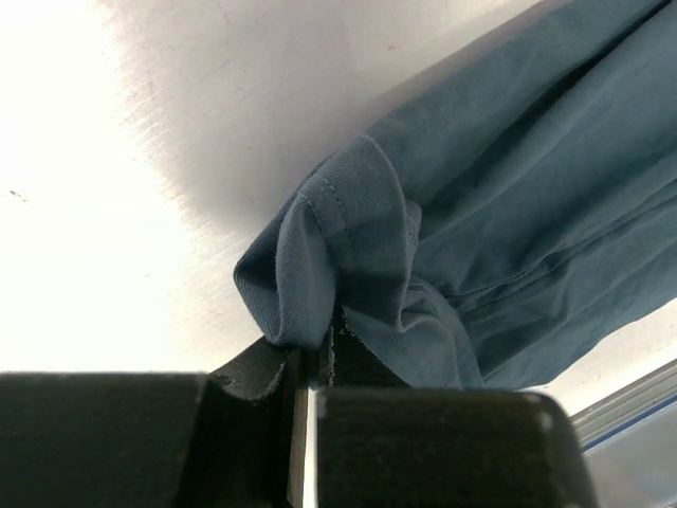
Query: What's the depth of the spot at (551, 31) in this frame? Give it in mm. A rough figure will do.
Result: Approx. 139 millimeters
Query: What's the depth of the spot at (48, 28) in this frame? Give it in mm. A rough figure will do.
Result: Approx. 107 millimeters
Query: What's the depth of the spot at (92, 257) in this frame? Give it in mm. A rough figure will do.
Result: Approx. 148 millimeters
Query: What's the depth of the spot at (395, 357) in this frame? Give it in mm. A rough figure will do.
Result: Approx. 165 millimeters
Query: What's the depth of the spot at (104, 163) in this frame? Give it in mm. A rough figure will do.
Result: Approx. 131 millimeters
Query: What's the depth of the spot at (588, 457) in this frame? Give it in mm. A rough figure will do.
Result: Approx. 433 millimeters
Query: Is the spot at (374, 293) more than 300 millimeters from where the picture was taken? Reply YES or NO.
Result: NO
